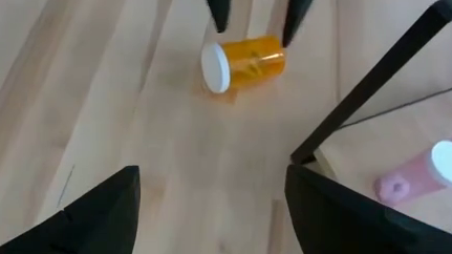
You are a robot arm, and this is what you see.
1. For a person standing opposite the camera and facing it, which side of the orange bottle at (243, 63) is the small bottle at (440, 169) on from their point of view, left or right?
left
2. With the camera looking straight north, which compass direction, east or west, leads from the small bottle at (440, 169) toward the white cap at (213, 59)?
west
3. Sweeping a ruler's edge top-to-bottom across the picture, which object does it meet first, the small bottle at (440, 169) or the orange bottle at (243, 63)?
the orange bottle
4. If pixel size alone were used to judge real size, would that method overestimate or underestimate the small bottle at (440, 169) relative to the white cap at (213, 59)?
overestimate
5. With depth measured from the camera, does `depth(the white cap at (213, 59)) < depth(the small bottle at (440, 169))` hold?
no
